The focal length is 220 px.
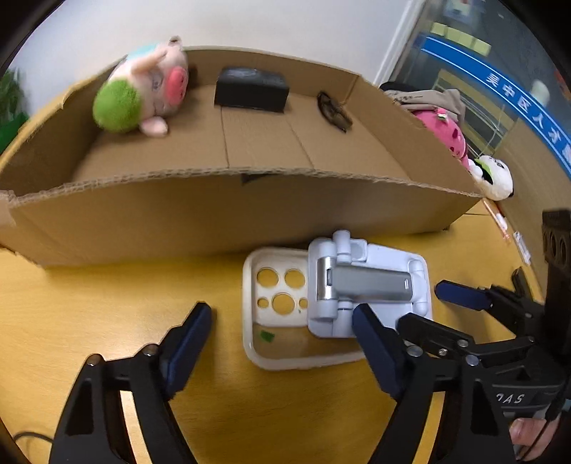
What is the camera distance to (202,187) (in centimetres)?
7.1

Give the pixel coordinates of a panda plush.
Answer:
[494,178]

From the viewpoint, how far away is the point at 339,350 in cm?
12.3

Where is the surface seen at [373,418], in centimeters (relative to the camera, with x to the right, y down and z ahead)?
(6.0, 11.3, 10.1)

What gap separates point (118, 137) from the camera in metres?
0.176

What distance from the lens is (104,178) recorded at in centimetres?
14.5

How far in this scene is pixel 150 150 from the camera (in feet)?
0.575

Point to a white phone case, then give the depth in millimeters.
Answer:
[282, 314], 130 millimeters

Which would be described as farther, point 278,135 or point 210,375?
point 278,135

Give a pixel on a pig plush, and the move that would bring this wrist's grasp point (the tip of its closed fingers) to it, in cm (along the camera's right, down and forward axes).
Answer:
[143, 96], offset (-13.8, -18.3, 1.8)

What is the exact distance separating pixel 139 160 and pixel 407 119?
1.170 ft

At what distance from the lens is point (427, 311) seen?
12.7 centimetres

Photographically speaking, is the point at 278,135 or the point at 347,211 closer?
the point at 347,211

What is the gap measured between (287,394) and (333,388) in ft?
0.096

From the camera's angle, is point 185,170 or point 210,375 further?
point 210,375

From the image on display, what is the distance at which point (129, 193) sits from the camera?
61 mm

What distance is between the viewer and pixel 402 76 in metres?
0.700

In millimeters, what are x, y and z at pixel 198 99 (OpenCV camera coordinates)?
(-123, -217, 257)

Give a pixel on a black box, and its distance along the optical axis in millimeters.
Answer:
(250, 89), 238 millimeters

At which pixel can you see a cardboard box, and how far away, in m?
(214, 214), 0.092 m

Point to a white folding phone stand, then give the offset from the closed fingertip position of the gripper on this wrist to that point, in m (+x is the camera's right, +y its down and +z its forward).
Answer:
[368,286], offset (0.051, -0.011, -0.009)

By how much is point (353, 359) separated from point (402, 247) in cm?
12.5

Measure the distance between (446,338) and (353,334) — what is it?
0.190 feet
